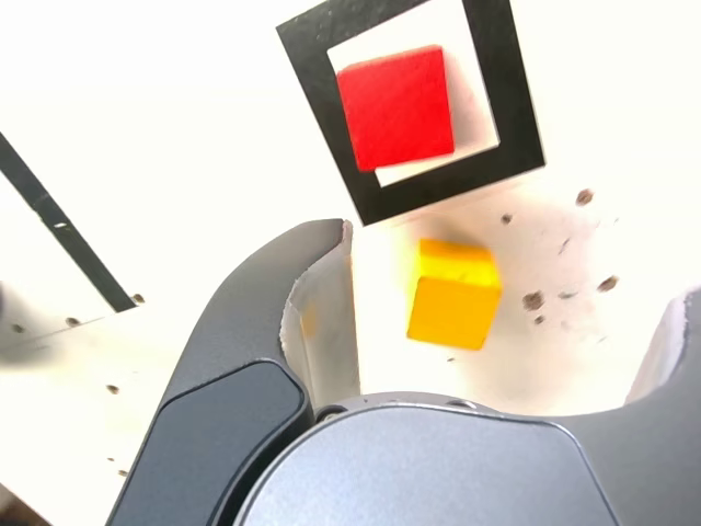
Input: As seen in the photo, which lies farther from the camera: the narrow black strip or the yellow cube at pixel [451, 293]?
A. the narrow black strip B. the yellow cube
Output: A
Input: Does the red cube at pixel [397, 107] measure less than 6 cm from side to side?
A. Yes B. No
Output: A
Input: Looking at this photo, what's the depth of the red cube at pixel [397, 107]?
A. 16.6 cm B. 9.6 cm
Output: A
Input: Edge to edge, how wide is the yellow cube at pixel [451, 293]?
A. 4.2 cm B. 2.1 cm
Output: A
